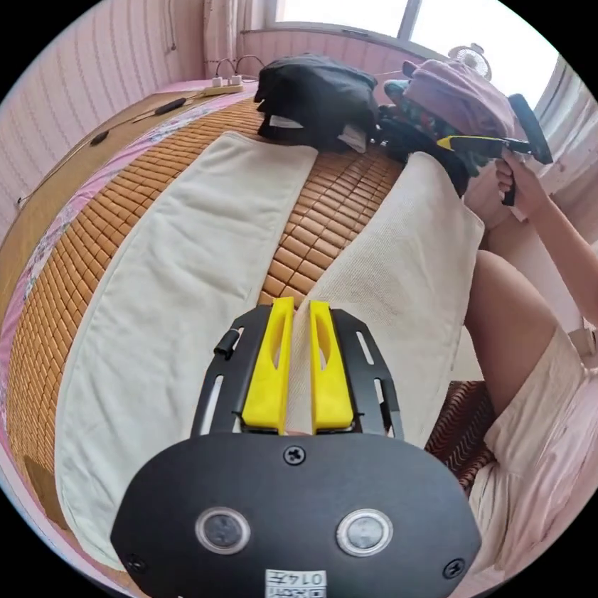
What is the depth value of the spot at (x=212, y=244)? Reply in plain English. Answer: The camera sees the spot at (x=212, y=244) at a depth of 307 mm.
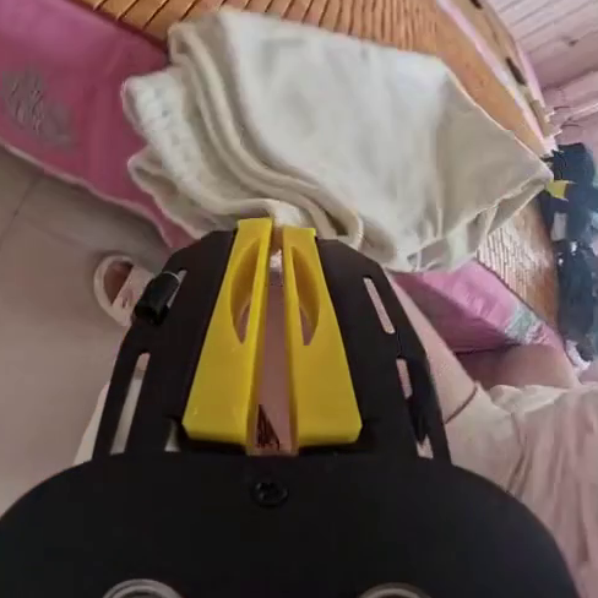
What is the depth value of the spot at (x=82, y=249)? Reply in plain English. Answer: The camera sees the spot at (x=82, y=249) at a depth of 600 mm.
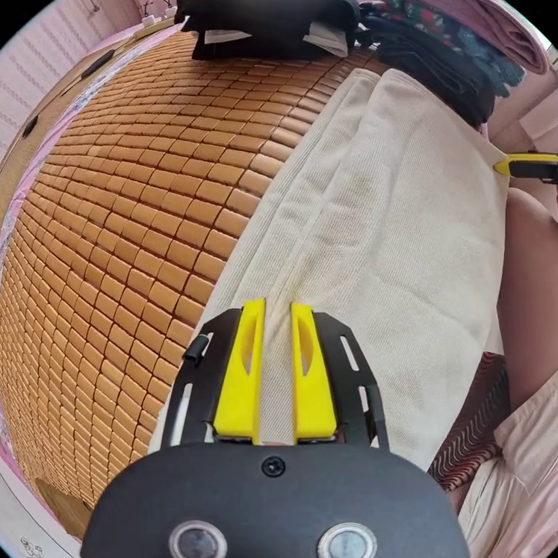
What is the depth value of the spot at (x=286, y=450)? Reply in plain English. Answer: The camera sees the spot at (x=286, y=450) at a depth of 45 mm.
